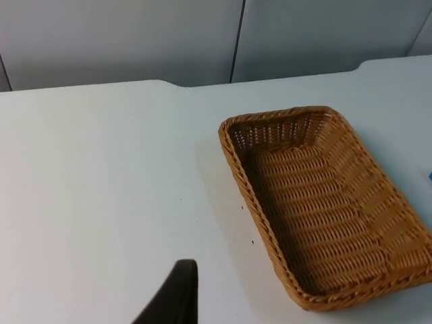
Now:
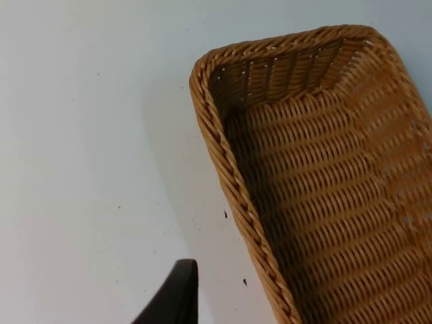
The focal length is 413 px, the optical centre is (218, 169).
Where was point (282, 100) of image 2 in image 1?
[279, 151]
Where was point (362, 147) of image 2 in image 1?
[333, 176]
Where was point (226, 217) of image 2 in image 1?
[242, 208]
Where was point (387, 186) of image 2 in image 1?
[350, 196]
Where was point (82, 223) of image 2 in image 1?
[158, 206]
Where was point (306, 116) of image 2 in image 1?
[295, 159]
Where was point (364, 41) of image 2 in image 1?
[324, 114]
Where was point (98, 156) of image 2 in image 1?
[169, 176]
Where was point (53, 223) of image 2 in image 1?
[143, 206]
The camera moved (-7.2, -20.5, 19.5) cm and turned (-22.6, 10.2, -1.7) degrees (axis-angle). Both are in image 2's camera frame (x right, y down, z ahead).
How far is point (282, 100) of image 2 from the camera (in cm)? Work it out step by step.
Same point in image 1: (279, 151)
Lens distortion: small
Corrected for the turn = (279, 151) rotated by (22.6, -10.2, 1.7) degrees = (210, -23)
Parallax in y = -23 - 100 = -123 px
Pixels from centre = -23 - 169 = -192 px
Depth = (focal length × move down - pixels from centre × move ahead) / parallax = (413 × (-20.5) - (-192) × 19.5) / (-123) = (-8466.5 - (-3744)) / (-123) = -4722.5 / (-123) = 38.4 cm
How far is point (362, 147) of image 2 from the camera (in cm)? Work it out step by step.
Same point in image 1: (333, 176)
Lens distortion: small
Corrected for the turn = (333, 176) rotated by (22.6, -10.2, 1.7) degrees = (263, 10)
Parallax in y = 10 - 147 = -137 px
Pixels from centre = 10 - 169 = -159 px
Depth = (focal length × move down - pixels from centre × move ahead) / parallax = (413 × (-20.5) - (-159) × 19.5) / (-137) = (-8466.5 - (-3100.5)) / (-137) = -5366 / (-137) = 39.2 cm
